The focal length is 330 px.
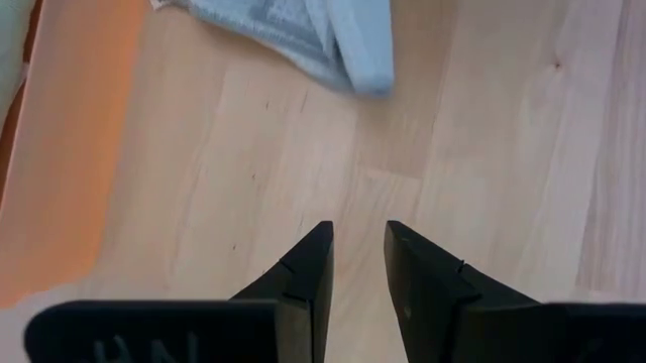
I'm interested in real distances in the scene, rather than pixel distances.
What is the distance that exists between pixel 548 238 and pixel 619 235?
3.9 centimetres

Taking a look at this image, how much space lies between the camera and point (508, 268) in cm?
19.1

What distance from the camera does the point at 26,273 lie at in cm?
17.1

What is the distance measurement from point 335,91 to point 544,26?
0.462ft

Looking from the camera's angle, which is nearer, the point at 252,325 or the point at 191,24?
the point at 252,325

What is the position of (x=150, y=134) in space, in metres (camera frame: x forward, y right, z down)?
(0.225, -0.121, -0.035)

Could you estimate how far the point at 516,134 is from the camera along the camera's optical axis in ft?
0.659

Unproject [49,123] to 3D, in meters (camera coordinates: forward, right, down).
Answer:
(0.172, -0.147, -0.033)

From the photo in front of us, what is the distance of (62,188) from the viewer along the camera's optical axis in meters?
0.184

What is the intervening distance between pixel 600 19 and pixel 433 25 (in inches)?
4.07

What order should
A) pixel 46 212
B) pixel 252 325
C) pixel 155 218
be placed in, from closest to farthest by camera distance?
pixel 252 325
pixel 46 212
pixel 155 218

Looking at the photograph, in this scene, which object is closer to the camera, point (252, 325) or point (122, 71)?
point (252, 325)

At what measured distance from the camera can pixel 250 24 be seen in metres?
0.220

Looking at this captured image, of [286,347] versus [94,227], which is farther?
[94,227]

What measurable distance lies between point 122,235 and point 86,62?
0.110 meters

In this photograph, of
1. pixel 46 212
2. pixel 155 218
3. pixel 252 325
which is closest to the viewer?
pixel 252 325

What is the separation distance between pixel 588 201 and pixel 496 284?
176 mm

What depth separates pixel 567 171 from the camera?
0.195m

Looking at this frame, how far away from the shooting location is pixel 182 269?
0.211 m

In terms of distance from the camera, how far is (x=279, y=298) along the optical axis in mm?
59

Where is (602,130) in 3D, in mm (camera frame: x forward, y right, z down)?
(197, 168, -33)

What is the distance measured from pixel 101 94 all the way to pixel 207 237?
0.111 metres

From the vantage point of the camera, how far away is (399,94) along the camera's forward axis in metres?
0.211
